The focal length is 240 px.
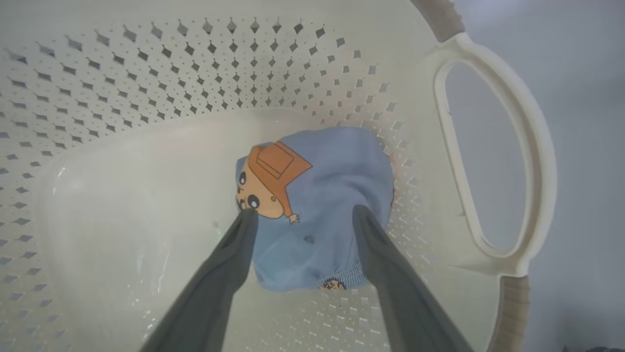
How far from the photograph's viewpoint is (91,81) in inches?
4.61

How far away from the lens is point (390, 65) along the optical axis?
12.2cm

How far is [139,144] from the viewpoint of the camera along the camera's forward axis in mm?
185

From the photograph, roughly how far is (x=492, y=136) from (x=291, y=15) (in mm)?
292

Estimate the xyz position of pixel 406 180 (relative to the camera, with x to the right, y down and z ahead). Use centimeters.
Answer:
(5.7, 0.7, 14.6)

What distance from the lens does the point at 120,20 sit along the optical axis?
0.09 m

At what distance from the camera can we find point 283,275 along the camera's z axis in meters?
0.12

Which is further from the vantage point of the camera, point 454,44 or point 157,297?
point 157,297

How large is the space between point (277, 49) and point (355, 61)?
0.04 m

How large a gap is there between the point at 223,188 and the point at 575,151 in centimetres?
47.3

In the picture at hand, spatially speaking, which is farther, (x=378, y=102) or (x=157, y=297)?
(x=157, y=297)

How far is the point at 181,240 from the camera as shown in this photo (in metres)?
0.20

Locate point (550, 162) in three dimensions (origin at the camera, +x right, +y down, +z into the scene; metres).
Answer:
(0.088, -0.003, 0.086)

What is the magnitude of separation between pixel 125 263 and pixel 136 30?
178mm

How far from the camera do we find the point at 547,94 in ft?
1.07

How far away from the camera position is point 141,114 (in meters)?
0.16

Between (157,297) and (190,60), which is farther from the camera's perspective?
(157,297)

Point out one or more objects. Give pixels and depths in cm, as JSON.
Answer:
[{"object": "basket", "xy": [537, 146], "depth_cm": 8.6}]
